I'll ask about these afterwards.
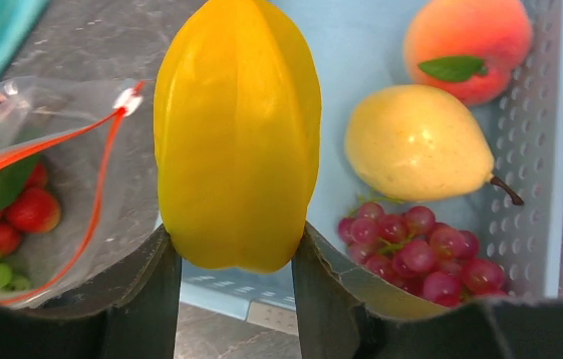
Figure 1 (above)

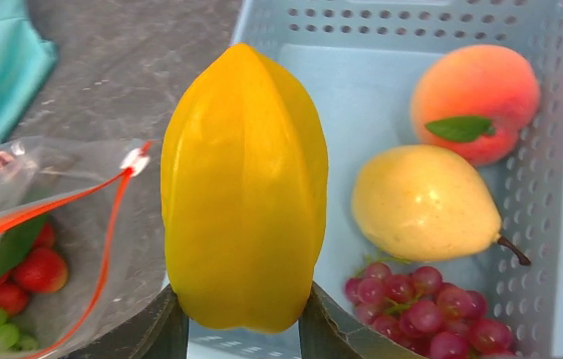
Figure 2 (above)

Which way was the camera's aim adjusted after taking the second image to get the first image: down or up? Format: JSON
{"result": "down"}
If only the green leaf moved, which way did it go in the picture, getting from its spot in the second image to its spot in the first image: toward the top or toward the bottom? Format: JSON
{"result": "toward the top"}
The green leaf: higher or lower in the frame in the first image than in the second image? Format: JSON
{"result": "higher"}
